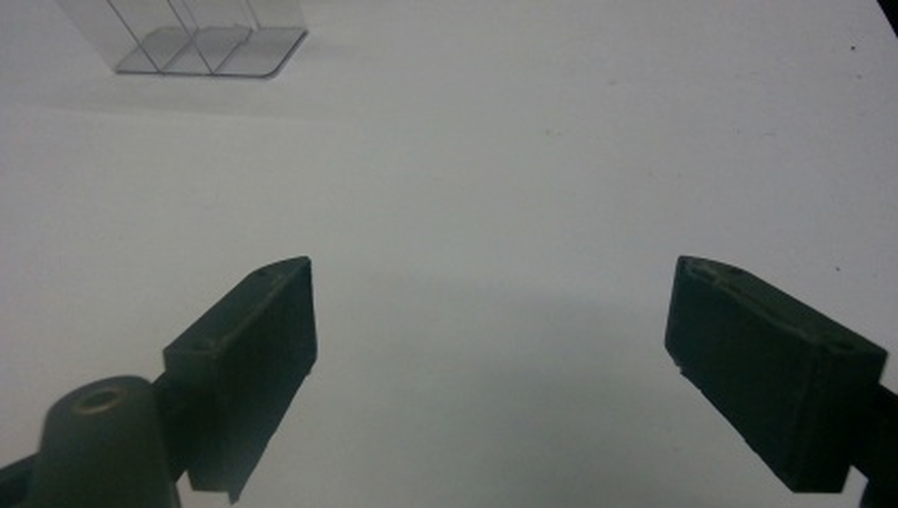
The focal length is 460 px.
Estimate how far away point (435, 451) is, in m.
0.147
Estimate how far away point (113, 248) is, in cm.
21.5
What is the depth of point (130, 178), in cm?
24.4
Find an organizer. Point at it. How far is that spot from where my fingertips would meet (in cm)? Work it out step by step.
Where the fingertips would meet: pixel (484, 280), depth ≈ 11.2 cm
Organizer: pixel (172, 37), depth ≈ 27.2 cm
Ahead = object depth - fingertip depth = 27.2 - 11.2 = 16.0 cm
Right of the fingertips ≈ -17.3 cm
Down from the fingertips ≈ -13.5 cm
Straight-line distance = √(ahead² + right² + down²) = √(16.0² + (-17.3)² + (-13.5)²) = 27.2 cm
